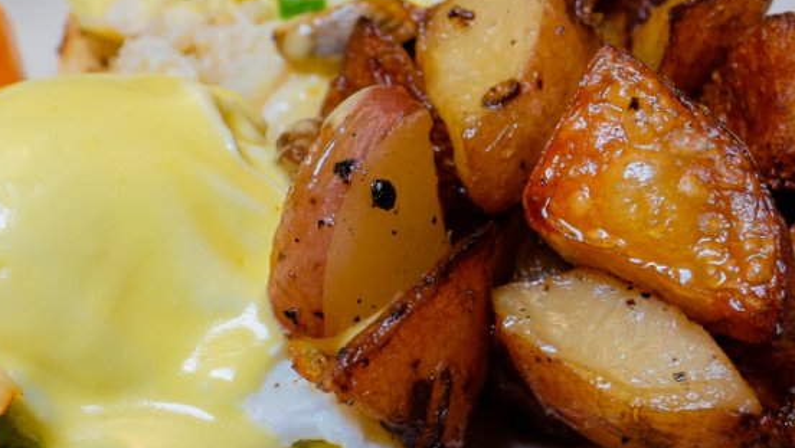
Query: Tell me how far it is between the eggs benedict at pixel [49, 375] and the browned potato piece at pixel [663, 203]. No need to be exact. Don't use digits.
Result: eight centimetres
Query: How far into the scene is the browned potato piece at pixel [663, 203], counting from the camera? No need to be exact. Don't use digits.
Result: eighteen centimetres
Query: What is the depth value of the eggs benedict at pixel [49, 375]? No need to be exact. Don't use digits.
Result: nineteen centimetres
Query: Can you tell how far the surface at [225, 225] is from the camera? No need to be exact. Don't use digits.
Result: twenty centimetres
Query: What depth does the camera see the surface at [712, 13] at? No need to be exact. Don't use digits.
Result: twenty-one centimetres
